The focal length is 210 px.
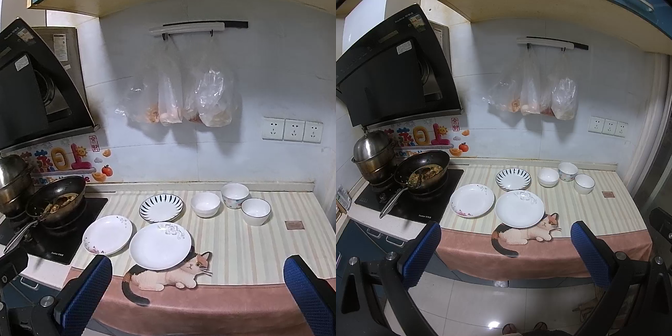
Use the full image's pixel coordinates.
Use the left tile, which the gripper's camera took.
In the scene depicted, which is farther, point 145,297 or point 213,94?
point 213,94

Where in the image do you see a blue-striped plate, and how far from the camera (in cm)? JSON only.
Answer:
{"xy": [161, 207], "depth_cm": 87.5}

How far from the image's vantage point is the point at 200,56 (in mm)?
647

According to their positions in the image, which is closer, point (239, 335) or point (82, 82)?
point (239, 335)

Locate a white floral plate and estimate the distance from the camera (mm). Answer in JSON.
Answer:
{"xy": [107, 235], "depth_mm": 773}

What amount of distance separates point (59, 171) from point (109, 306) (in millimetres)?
809

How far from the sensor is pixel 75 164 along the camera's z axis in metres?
1.03

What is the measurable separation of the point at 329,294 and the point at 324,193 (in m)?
0.95

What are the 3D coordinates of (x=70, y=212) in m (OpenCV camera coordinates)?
(-0.406, 0.168, 0.770)

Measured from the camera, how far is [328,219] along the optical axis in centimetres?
70.6

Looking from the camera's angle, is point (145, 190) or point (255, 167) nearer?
point (255, 167)

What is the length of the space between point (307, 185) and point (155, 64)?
83.3 centimetres

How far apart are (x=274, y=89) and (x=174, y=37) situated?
1.343ft

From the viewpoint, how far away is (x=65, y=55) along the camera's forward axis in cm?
65.0

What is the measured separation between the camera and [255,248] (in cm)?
60.8

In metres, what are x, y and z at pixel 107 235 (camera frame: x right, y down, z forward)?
(-0.248, 0.257, 0.773)

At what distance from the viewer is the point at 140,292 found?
53.2cm

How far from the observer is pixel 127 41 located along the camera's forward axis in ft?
2.25

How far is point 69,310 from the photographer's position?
0.07 metres
